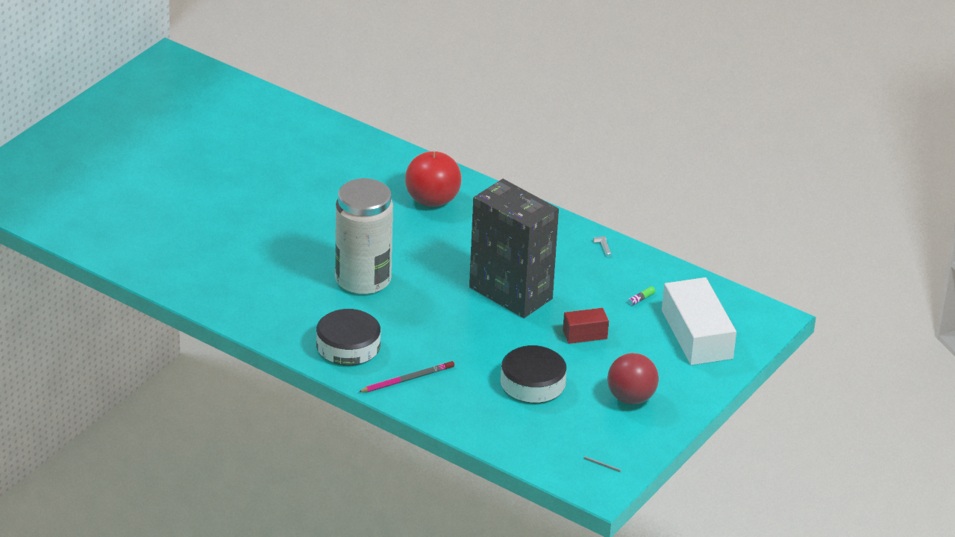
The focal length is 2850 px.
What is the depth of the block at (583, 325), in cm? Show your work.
Actual size ≈ 6.2 cm
Edges: (562, 328), (608, 322)
Size in pixels = √((608 - 562)² + (328 - 322)²) = 46 px
Depth = focal length · actual size / size in pixels = 2850 · 6.2 / 46 = 384.1 cm
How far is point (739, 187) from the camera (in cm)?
519.7
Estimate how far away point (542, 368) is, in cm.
370.2
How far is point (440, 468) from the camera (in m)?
4.55
